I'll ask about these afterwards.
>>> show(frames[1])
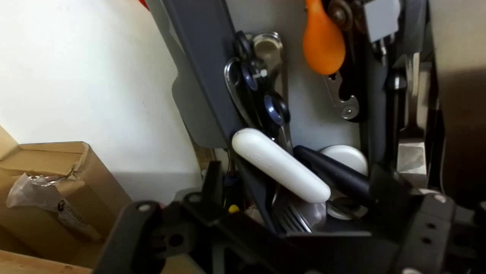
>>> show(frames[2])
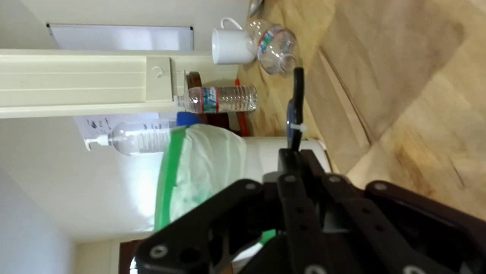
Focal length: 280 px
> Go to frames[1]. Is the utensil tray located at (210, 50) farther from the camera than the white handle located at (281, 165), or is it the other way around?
the white handle
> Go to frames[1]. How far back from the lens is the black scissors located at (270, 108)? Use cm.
20.6 centimetres
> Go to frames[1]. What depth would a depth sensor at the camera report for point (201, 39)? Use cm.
19.0 centimetres
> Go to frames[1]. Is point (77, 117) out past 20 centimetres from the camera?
yep
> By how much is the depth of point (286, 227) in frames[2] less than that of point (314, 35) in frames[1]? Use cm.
7.8 centimetres
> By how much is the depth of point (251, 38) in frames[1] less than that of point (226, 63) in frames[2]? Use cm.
45.6 centimetres
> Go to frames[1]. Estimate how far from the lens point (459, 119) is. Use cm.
18.3 centimetres
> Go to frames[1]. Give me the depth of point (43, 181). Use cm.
36.4 centimetres
